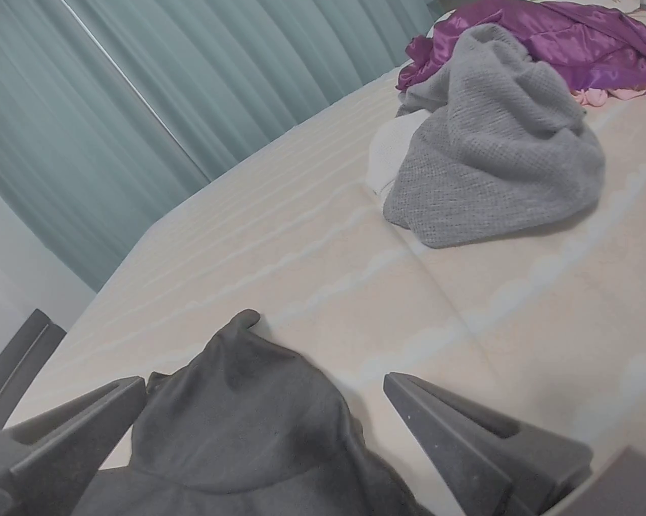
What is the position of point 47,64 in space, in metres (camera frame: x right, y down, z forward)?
(-1.548, -1.191, 0.749)

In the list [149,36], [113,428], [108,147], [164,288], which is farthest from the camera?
[108,147]

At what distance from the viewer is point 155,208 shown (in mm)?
1465

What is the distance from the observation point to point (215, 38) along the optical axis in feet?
3.153

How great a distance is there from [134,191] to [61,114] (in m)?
0.731

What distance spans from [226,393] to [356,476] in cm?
10.7

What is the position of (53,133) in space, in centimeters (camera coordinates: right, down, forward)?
(-170.7, -84.0, 101.8)

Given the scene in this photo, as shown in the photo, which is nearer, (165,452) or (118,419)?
(118,419)

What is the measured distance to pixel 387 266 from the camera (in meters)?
0.204

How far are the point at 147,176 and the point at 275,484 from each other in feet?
5.660

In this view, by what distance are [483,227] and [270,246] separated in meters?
0.232

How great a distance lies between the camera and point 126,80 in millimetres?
979

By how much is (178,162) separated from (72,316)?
68.52 inches

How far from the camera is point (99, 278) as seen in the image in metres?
1.776

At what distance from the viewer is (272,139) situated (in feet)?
4.288

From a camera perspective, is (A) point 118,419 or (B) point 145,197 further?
(B) point 145,197

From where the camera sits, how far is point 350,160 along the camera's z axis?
400mm

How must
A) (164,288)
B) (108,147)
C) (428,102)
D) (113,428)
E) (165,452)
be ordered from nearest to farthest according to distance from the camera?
(113,428) → (165,452) → (428,102) → (164,288) → (108,147)

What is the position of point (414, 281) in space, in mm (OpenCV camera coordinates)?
(63, 16, 181)

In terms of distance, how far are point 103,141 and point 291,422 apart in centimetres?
184.3

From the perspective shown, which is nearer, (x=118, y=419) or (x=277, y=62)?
(x=118, y=419)

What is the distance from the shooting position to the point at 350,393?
0.143 metres

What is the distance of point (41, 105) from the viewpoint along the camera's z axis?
88.2 centimetres
